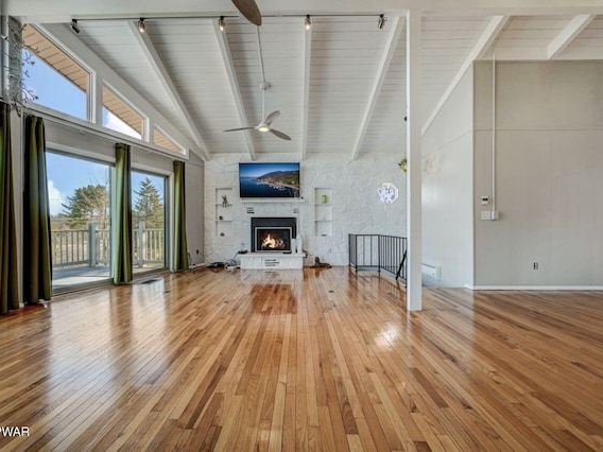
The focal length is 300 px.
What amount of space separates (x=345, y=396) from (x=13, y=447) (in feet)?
5.66

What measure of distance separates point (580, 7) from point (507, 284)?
3752mm

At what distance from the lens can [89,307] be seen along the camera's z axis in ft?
12.5

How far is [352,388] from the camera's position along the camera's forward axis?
6.34 ft

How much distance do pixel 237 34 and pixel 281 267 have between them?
4989mm

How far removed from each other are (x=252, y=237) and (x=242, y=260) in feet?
2.70

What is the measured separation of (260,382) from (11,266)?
369cm

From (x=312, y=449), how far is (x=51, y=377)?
1924 millimetres

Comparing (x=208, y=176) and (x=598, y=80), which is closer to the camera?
(x=598, y=80)

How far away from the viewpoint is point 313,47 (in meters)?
4.85

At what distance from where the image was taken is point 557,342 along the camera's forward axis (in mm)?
2796

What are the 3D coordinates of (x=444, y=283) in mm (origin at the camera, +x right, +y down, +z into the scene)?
(2799, 1139, 5927)

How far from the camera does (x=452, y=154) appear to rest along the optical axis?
5.58 metres

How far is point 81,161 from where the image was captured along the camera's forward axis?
475cm

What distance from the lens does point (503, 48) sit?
15.7 feet

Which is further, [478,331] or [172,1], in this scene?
[172,1]

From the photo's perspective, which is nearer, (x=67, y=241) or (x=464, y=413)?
(x=464, y=413)

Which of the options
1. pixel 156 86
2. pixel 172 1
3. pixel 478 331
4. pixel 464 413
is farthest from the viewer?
pixel 156 86

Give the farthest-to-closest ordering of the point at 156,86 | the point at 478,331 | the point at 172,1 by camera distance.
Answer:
the point at 156,86 → the point at 172,1 → the point at 478,331

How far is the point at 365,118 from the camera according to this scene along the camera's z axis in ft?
20.8

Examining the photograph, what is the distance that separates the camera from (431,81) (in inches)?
218

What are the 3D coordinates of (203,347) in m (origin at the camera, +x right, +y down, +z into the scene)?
(-0.87, 1.07, 2.56)

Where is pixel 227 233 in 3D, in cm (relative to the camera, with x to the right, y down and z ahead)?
(-205, 22, 808)
